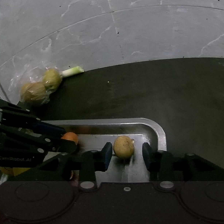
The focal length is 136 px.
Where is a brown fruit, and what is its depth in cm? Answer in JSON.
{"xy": [123, 149], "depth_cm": 15.3}
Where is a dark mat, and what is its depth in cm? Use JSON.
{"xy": [162, 89], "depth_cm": 24.9}
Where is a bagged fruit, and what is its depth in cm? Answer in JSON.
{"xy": [40, 86], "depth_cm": 28.5}
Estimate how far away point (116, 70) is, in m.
0.323
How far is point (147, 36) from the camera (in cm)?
27.9
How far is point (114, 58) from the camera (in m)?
0.328
